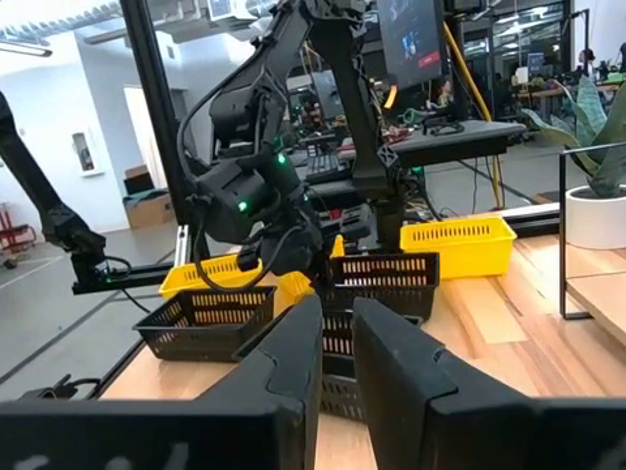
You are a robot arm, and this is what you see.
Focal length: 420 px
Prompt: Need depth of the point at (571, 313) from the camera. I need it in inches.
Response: About 18.6 inches from the camera.

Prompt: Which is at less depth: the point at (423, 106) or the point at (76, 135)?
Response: The point at (423, 106) is closer to the camera.

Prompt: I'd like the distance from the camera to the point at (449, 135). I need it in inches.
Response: Roughly 45.2 inches.

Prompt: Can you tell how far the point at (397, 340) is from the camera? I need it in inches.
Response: The camera is 3.1 inches from the point at (397, 340).

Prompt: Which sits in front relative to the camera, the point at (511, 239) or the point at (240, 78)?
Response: It looks like the point at (240, 78) is nearer.

